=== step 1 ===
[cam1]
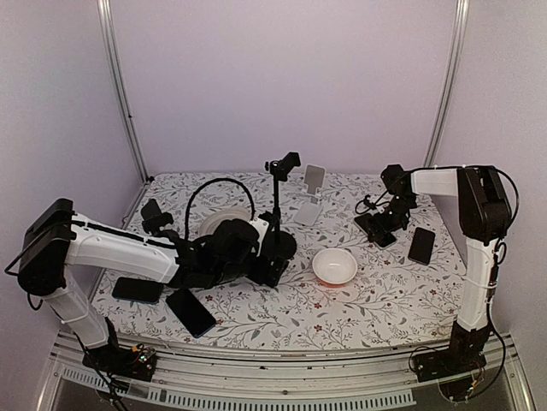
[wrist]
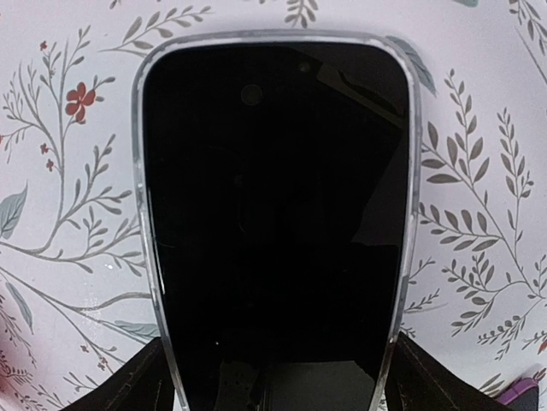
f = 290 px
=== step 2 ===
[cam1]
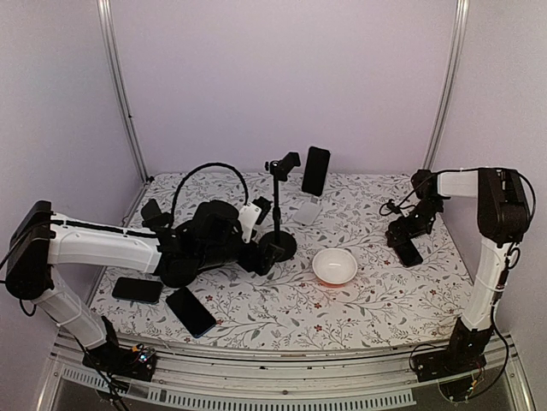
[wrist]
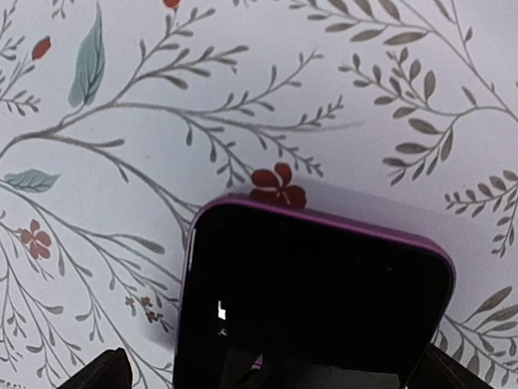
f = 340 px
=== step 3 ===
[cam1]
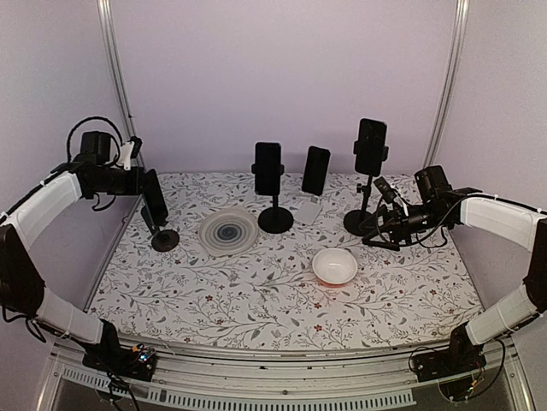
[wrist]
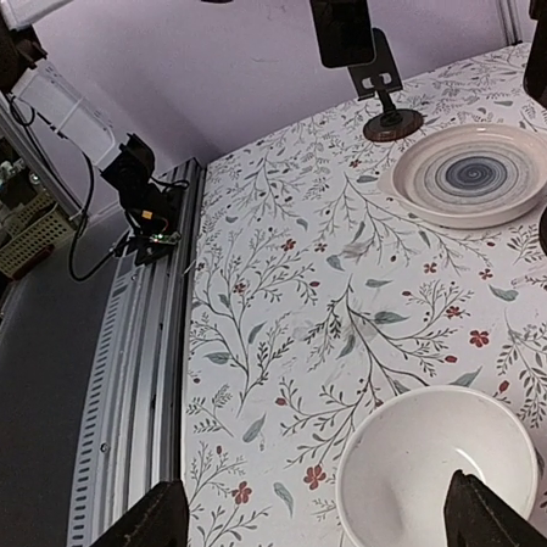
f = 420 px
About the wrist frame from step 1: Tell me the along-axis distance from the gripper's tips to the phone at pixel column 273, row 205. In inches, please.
0.5

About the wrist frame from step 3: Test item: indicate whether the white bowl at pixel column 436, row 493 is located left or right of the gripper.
right

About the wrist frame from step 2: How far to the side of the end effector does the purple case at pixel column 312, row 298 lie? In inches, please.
0.4 right

